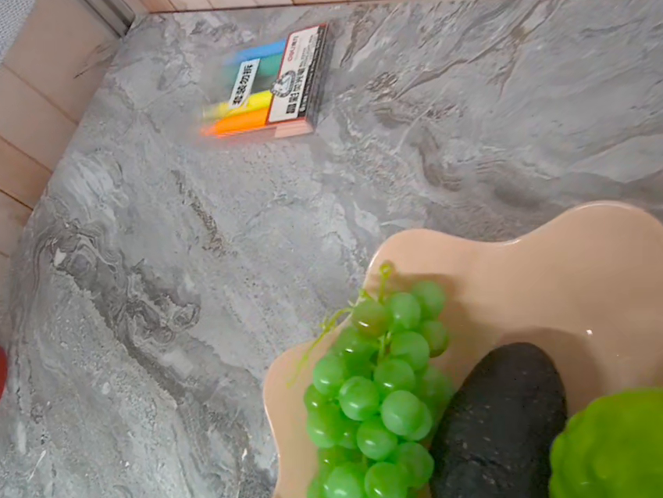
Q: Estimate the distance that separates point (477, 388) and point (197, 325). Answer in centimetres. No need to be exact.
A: About 24 cm, straight-line.
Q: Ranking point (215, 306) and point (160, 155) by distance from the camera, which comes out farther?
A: My answer is point (160, 155).
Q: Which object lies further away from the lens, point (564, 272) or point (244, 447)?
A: Point (244, 447).
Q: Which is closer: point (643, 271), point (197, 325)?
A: It's point (643, 271).
